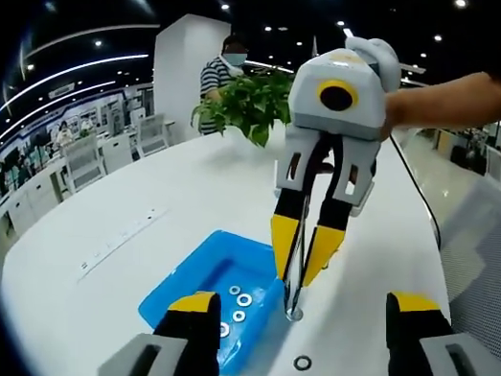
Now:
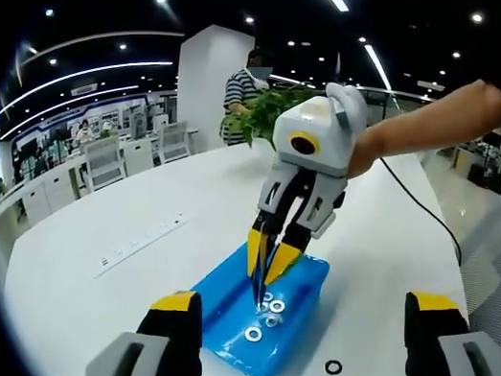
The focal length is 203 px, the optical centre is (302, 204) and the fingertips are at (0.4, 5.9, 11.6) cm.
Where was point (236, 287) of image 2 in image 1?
[206, 279]
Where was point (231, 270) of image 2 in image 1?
[198, 264]
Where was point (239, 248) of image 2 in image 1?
[206, 240]
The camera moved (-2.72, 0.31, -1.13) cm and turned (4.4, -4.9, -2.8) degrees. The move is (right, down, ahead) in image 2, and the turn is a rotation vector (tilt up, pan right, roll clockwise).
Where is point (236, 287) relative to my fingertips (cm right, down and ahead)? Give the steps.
Match in image 1: (206, 279)
Lens distortion: too large to triangulate
Estimated depth: about 25.5 cm
Right of the camera: about -9.2 cm
Down from the camera: about 11.5 cm
From the fingertips = (right, down, depth) - fingertips = (-9.2, 11.5, 25.5) - (0.4, 5.9, 11.6) = (-9.6, 5.6, 13.9) cm
Would closing now pinch that exact spot? no
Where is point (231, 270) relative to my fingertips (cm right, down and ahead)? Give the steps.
Match in image 1: (198, 264)
Lens distortion: too large to triangulate
Estimated depth: about 24.7 cm
Right of the camera: about -9.4 cm
Down from the camera: about 8.7 cm
From the fingertips = (right, down, depth) - fingertips = (-9.4, 8.7, 24.7) - (0.4, 5.9, 11.6) = (-9.8, 2.8, 13.1) cm
Would closing now pinch that exact spot? no
